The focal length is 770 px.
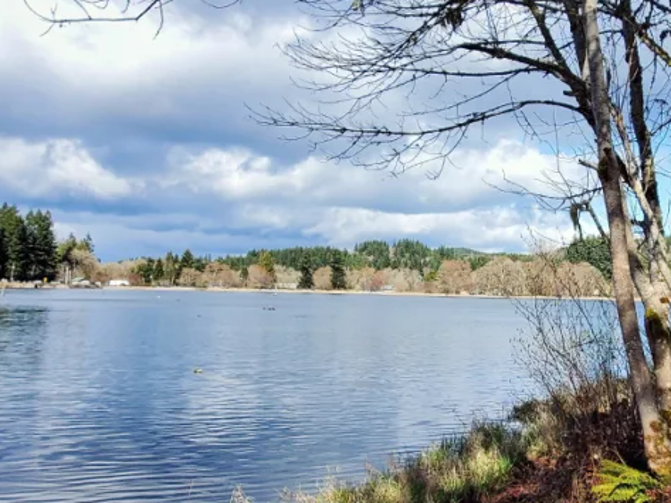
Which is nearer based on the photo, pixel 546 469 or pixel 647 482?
pixel 647 482

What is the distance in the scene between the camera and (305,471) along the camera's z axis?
13191 mm

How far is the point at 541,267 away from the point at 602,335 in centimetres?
117

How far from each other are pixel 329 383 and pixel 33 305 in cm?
5998

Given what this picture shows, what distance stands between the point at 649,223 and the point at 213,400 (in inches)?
638

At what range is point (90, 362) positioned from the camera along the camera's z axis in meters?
30.6

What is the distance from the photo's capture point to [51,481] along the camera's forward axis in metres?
13.0

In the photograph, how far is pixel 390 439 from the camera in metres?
15.6

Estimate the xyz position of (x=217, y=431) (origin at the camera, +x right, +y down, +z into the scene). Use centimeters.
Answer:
(-249, 390, 1696)

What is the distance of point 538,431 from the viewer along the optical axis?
424 inches

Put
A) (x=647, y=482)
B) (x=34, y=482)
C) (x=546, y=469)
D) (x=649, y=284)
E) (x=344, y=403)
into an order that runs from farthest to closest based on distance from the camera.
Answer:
(x=344, y=403) > (x=34, y=482) > (x=546, y=469) > (x=649, y=284) > (x=647, y=482)

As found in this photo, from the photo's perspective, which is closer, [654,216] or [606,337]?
[654,216]

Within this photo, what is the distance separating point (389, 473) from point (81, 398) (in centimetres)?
1335

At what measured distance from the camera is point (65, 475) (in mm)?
13315

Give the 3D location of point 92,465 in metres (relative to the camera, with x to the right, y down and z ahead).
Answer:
(-4.19, 3.76, 13.98)

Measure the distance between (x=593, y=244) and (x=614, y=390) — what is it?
1.72 meters

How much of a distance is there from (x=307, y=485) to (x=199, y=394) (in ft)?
36.7

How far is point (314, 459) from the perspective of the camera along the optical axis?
14.1m

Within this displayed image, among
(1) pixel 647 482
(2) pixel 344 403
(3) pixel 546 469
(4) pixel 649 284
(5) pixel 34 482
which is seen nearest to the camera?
(1) pixel 647 482

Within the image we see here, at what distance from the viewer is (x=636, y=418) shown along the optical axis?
7152mm

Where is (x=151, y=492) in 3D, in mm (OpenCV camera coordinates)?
(-2779, 3699, 12125)

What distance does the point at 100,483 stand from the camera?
12666 mm

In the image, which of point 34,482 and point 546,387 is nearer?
point 546,387
